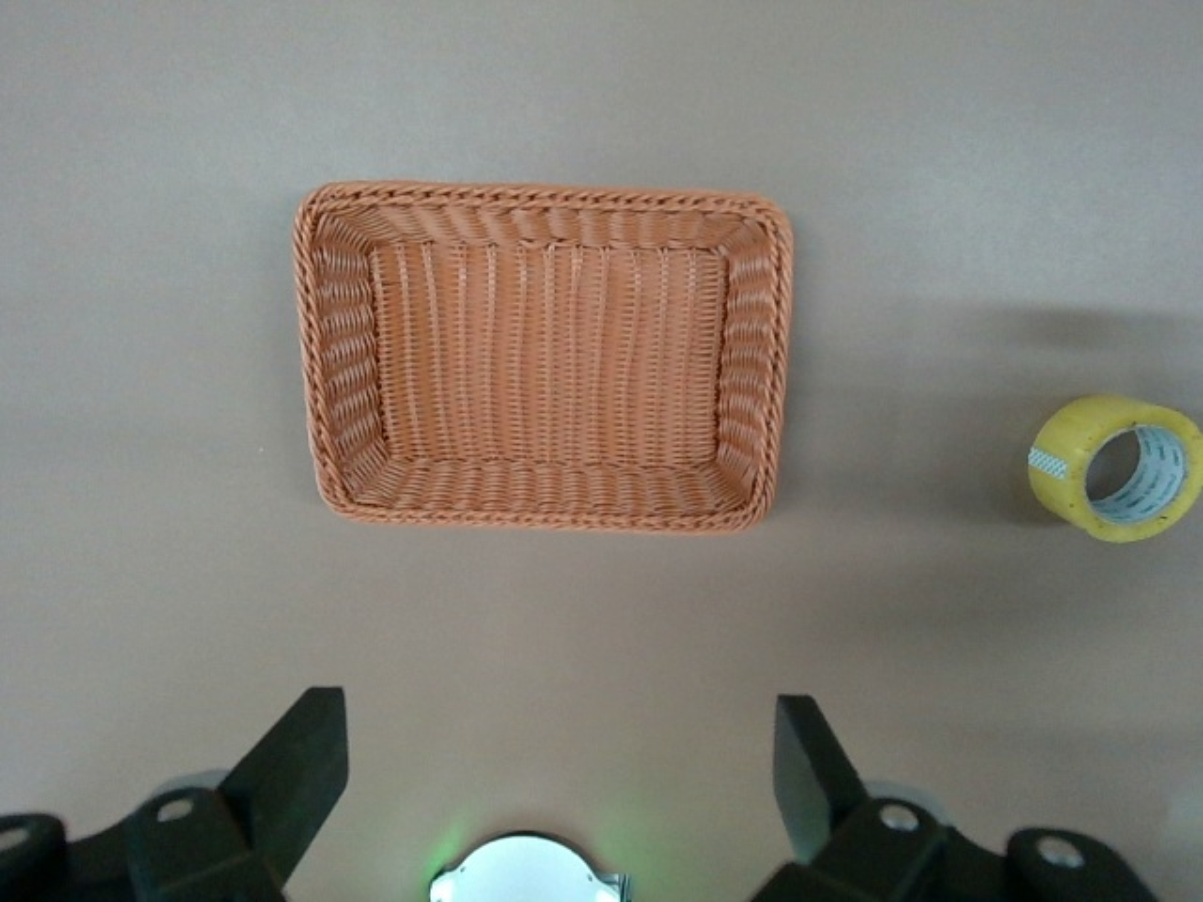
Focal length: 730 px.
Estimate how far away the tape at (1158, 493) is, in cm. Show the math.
True size ≈ 10.6 cm
Opposite edges: (1084, 531), (1147, 405)
Apparent size = √((1147 − 1084)² + (531 − 405)²) = 141 px
Distance from the camera = focal length × true size / apparent size = 730 × 10.6 / 141 = 54.9 cm
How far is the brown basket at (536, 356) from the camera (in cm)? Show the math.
True size ≈ 34.4 cm
Opposite edges: (303, 348), (784, 364)
Apparent size = √((784 − 303)² + (364 − 348)²) = 481 px
Distance from the camera = focal length × true size / apparent size = 730 × 34.4 / 481 = 52.2 cm
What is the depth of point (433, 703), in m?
0.665
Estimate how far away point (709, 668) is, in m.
0.656
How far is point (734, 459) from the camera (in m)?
0.576
